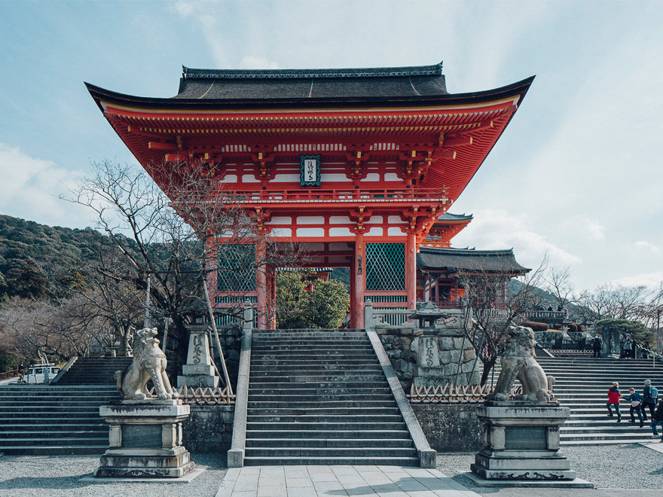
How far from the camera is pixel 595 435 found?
12.9m

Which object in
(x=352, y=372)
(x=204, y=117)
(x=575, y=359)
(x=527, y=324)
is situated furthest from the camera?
(x=527, y=324)

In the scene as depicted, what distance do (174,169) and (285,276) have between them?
10891 millimetres

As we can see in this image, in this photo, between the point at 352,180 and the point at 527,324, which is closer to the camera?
the point at 352,180

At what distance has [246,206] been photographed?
1738cm

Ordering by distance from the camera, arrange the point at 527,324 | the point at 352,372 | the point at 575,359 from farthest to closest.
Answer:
the point at 527,324 > the point at 575,359 > the point at 352,372

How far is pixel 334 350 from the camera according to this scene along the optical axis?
1426 centimetres

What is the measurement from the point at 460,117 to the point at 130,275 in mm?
12232

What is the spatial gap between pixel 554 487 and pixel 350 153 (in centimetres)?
1305

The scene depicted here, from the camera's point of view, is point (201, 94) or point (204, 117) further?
point (201, 94)

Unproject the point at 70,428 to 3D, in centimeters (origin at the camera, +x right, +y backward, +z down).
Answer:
(-660, -1194, 456)

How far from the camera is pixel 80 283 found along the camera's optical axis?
1522 inches

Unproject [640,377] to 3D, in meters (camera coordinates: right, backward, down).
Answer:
(11.38, -18.07, 4.76)

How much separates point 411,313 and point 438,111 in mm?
7072

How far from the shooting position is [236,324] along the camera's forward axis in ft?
52.4

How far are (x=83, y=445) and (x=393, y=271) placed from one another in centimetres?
1129

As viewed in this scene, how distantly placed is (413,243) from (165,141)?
10165 millimetres

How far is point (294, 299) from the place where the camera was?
86.5 feet

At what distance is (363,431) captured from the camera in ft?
35.5

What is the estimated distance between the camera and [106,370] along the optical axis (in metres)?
18.5

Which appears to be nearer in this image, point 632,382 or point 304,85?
point 632,382

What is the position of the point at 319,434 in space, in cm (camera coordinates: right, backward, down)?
(-26, -1073, 416)

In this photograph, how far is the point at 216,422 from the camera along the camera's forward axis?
11.2 m
